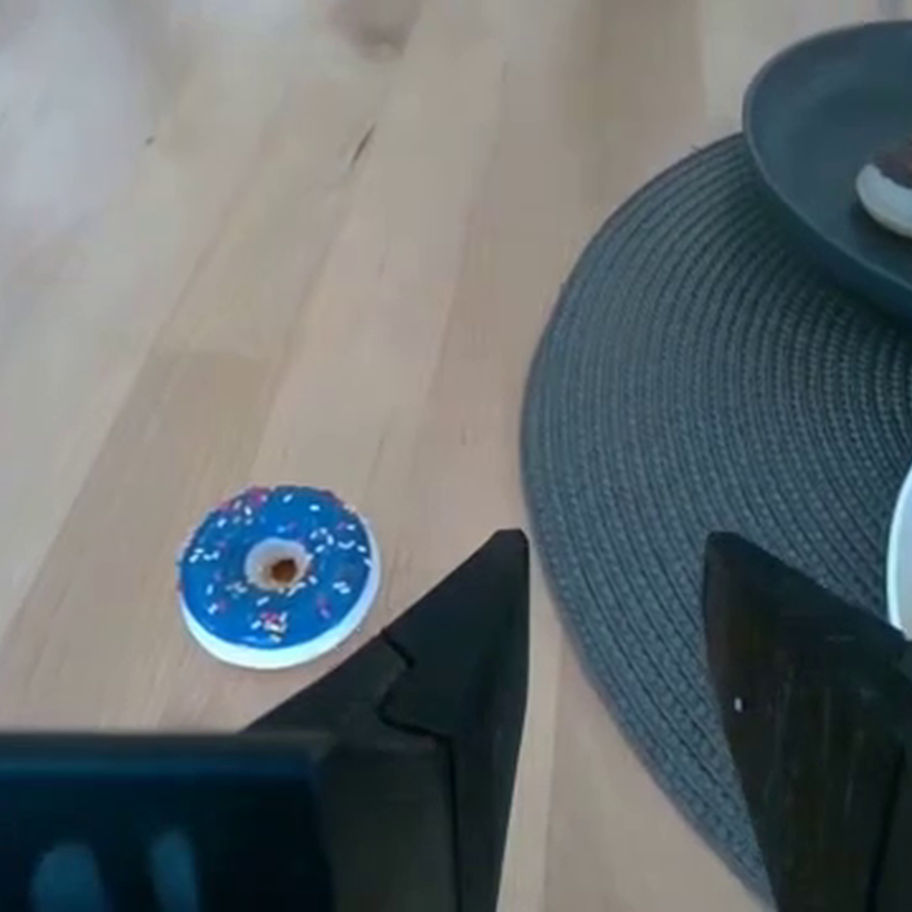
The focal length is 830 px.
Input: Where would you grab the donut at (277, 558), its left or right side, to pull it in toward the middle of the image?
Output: right
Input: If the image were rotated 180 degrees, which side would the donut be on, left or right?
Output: right
